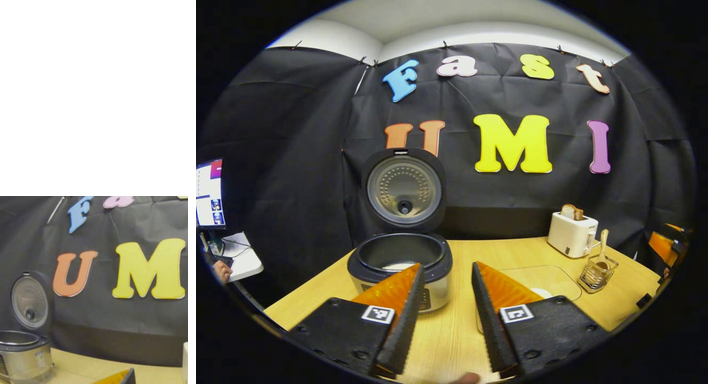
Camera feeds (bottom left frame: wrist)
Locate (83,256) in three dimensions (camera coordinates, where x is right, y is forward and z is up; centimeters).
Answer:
(-7.6, 105.9, 22.7)

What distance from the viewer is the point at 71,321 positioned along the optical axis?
0.971 metres

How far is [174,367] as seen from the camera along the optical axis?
2.026 ft

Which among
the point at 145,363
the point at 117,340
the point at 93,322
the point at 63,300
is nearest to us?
the point at 145,363

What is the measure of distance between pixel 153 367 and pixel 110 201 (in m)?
1.166

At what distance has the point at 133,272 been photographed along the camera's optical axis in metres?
0.809

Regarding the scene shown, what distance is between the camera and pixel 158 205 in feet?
2.751

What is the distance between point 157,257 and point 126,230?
11.30 inches

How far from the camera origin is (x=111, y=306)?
83.9 centimetres

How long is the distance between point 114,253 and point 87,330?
465 millimetres

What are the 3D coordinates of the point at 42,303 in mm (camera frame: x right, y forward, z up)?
(-193, 612, -48)

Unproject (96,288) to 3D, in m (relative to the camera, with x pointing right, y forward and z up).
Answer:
(0.011, 0.925, 0.007)

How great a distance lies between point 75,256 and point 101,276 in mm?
290

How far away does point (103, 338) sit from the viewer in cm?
82.8

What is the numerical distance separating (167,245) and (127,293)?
1.029ft

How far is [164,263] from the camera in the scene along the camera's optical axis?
28.15 inches

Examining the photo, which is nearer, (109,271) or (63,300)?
(109,271)

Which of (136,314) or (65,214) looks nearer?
(136,314)

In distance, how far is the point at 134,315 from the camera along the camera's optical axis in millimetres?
756

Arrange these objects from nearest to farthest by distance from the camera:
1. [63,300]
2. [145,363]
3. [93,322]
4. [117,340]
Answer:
[145,363]
[117,340]
[93,322]
[63,300]

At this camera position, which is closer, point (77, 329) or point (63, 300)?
point (77, 329)

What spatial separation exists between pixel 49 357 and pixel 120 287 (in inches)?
19.09

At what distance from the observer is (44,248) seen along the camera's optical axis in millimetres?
1368
